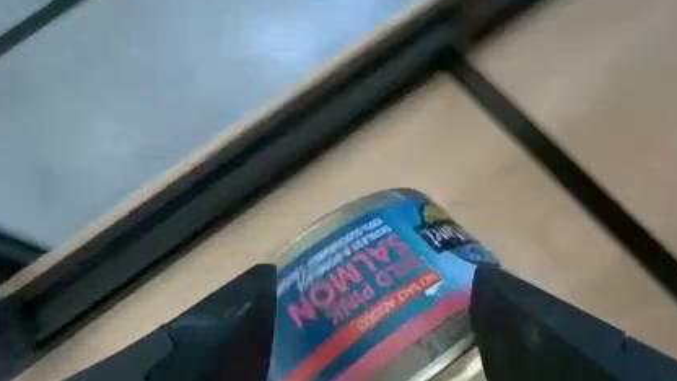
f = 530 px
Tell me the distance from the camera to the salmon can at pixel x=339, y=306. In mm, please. about 109 mm
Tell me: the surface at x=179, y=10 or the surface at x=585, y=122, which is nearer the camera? the surface at x=585, y=122
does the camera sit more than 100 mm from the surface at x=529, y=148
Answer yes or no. yes
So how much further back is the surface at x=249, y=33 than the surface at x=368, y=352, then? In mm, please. about 1071 mm
